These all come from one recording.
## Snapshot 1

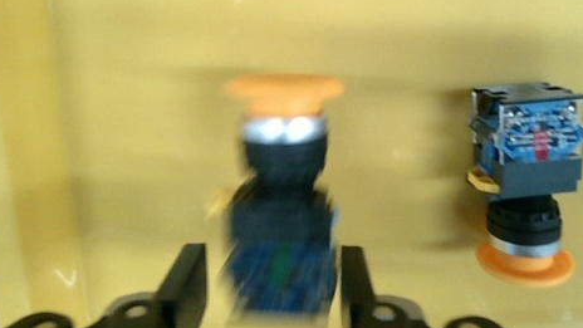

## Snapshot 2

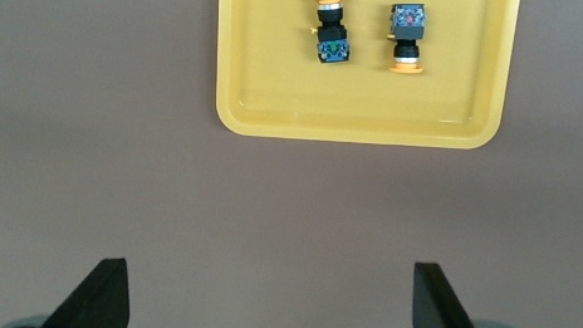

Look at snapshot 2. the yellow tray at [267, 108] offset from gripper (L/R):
34 millimeters left
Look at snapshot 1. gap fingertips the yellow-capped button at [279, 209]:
22 millimeters
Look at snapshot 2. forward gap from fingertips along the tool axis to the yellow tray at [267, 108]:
432 millimeters
